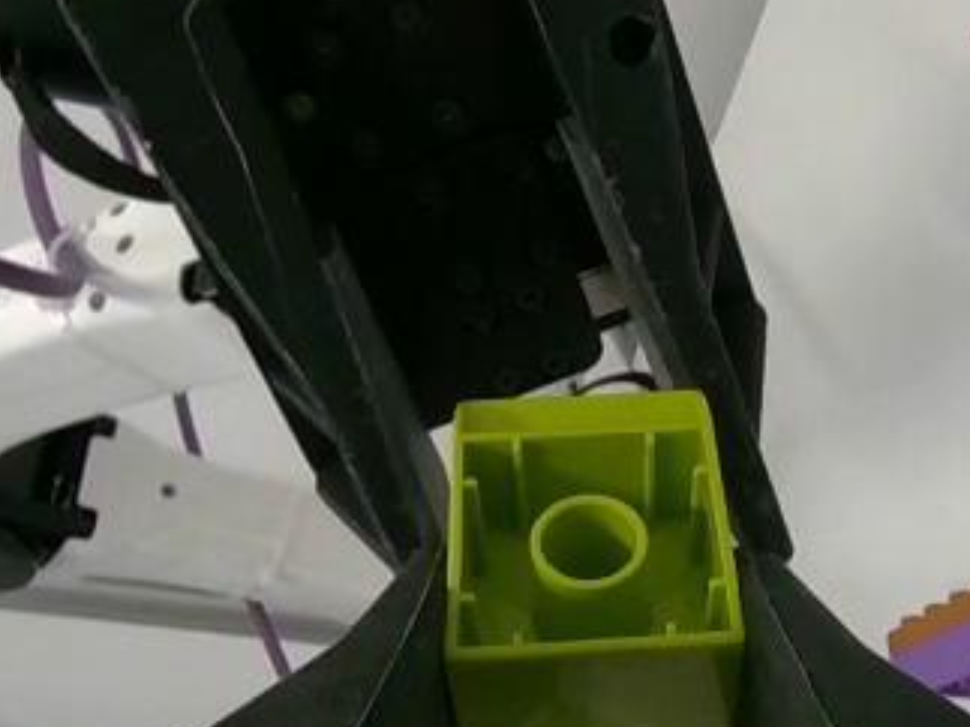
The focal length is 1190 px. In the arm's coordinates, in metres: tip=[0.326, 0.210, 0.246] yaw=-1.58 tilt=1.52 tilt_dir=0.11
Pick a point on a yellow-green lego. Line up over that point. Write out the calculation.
Yellow-green lego: pixel (611, 518)
Spot straight below the gripper: (600, 570)
Gap right in the image ≈ 0.014 m
Gap up in the image ≈ 0.000 m
Image right, in the arm's axes = (cos(yaw), sin(yaw)) = (cos(-1.58), sin(-1.58)) = (-0.009, -1.000)
Image up, in the arm's axes = (-sin(yaw), cos(yaw)) = (1.000, -0.009)
Move = gap right · image right + gap up · image up = 0.014 · (-0.009, -1.000) + 0.000 · (1.000, -0.009) = (0.000, -0.014) m
Target = tip + move = (0.326, 0.210) + (0.000, -0.014) = (0.326, 0.196) m
Distance to move = √(0.000² + (-0.014)²) = 0.014 m
Lined up before the move (within 0.02 m)? 0.014 < 0.02, so yes
